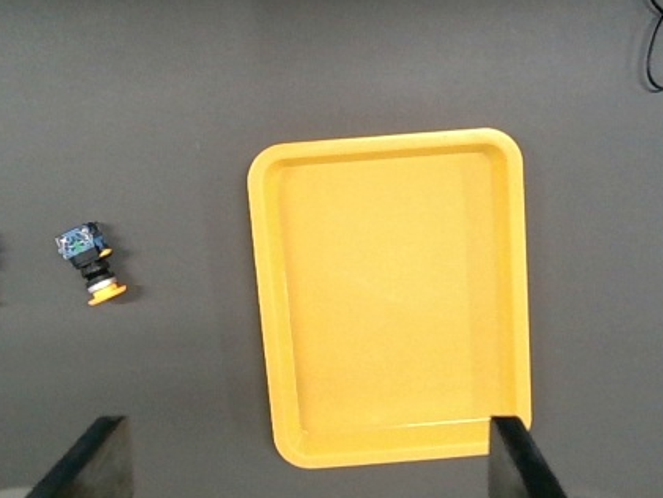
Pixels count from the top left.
Measure the straight-line distance from the yellow tray located at (x=389, y=301) to the spot at (x=572, y=169). [inches] Just the number. 9.0
Find the distance between the yellow tray located at (x=389, y=301) and the camera. [inches] Just the number. 25.0
What's the depth of the spot at (x=65, y=479) in this frame? [inches] Just the number. 4.8
Find the depth of the spot at (x=140, y=418). [inches] Just the number. 26.2
